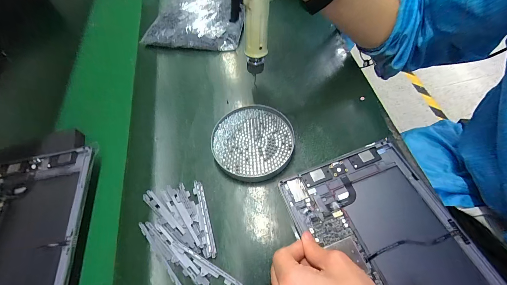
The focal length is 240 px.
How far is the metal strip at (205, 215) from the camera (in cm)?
28.9
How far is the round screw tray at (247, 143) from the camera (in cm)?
34.1
